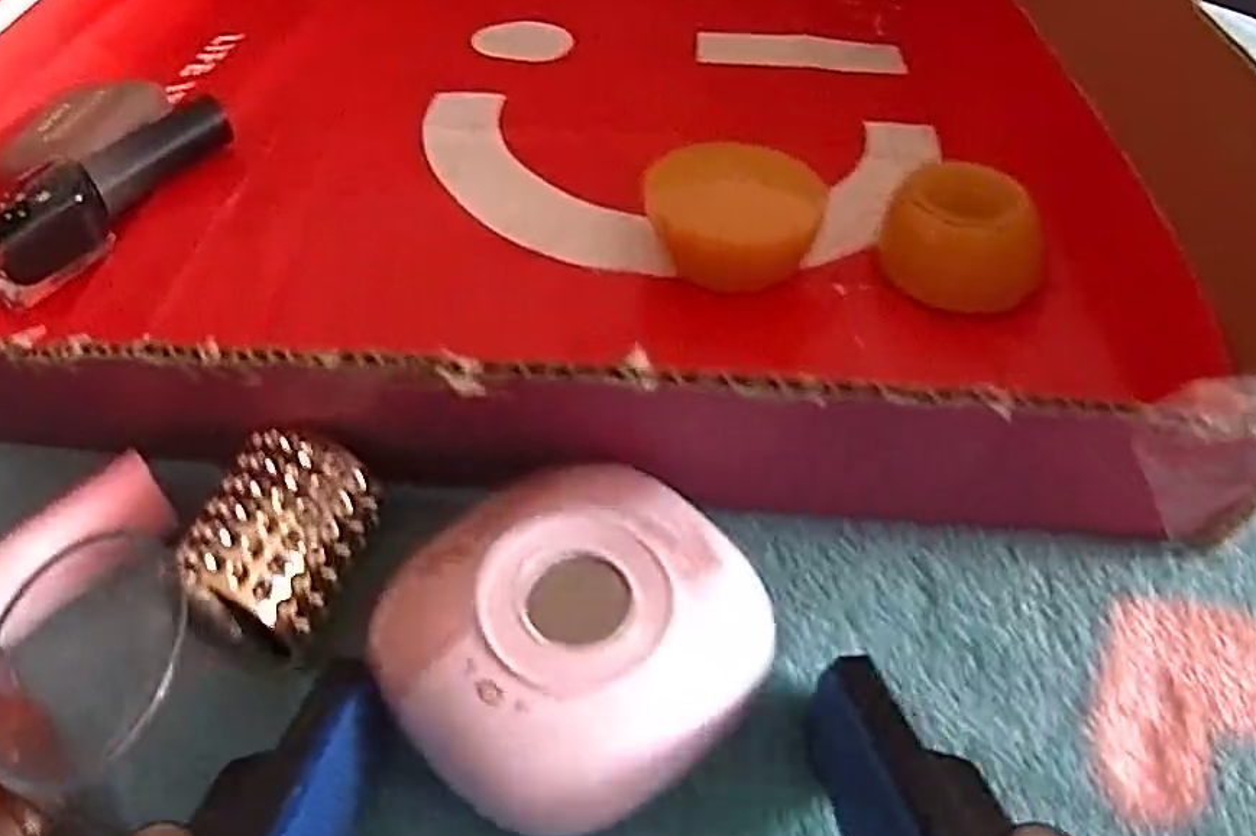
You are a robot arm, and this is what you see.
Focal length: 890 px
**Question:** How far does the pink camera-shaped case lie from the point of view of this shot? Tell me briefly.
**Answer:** Approximately 10.6 cm.

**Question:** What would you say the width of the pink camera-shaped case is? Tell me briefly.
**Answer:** Approximately 4.8 cm.

